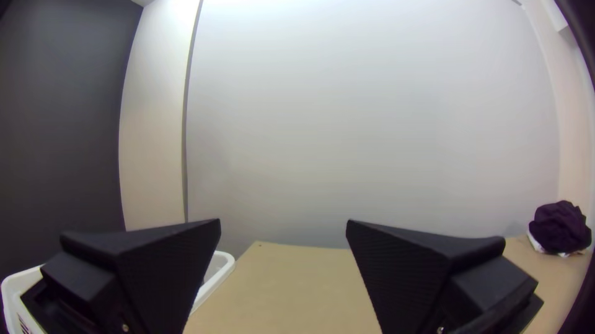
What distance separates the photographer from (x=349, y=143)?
646 mm

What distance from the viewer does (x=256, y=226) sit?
0.744m

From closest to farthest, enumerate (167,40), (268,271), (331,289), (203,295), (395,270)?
(395,270) → (203,295) → (331,289) → (268,271) → (167,40)

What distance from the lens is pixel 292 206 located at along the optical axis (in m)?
0.705

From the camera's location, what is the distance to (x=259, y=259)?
0.487 meters

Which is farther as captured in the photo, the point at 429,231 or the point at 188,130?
the point at 188,130

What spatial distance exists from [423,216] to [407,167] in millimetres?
176

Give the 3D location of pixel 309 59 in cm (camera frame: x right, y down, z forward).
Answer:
(9.4, -38.7, 66.3)

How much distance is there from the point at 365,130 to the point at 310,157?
197 mm

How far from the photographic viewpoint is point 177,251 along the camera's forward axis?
0.065 m

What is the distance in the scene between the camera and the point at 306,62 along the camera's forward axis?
66.6 centimetres

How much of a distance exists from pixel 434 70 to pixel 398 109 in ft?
0.734

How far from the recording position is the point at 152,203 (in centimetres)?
89.4

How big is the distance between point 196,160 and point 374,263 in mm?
821

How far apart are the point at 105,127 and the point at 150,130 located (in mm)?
357

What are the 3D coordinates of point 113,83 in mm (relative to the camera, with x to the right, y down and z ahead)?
(-970, -505, 860)

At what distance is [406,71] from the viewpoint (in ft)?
1.888

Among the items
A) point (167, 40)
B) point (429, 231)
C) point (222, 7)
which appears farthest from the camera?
point (167, 40)

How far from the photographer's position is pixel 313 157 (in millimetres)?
680

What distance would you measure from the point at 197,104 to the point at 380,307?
0.882 m

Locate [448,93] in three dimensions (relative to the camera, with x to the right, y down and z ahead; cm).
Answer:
(57.2, -26.7, 53.7)

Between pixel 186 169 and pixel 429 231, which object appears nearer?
pixel 429 231

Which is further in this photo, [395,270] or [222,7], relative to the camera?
[222,7]
